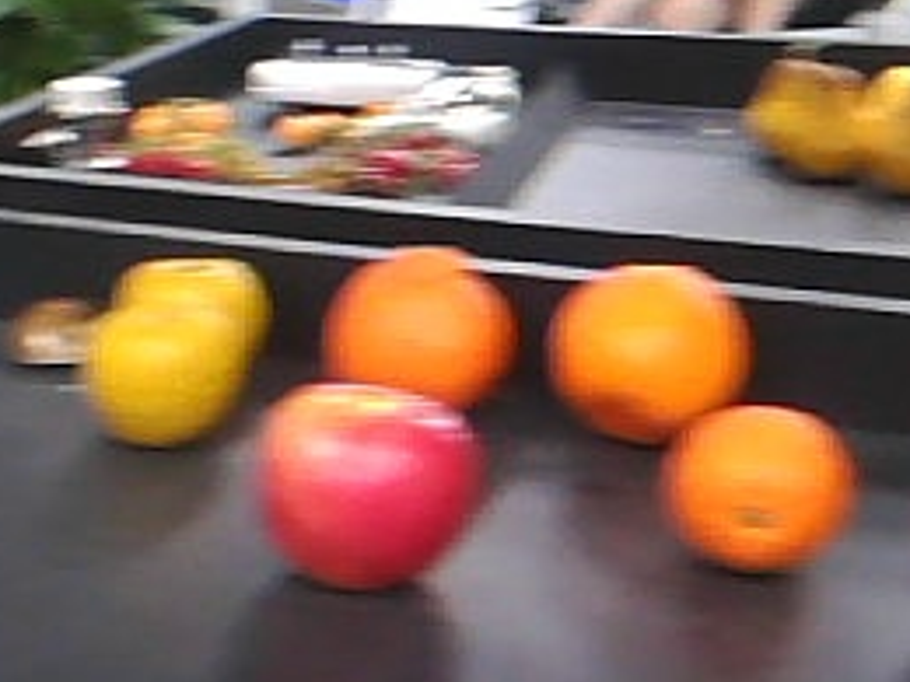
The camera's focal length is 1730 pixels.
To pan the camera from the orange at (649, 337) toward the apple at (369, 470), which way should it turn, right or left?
left
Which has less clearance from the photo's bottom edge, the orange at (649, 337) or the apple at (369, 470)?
the apple
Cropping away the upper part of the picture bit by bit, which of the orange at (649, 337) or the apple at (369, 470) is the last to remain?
the apple
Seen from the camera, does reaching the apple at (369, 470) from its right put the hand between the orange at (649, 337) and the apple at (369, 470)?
yes
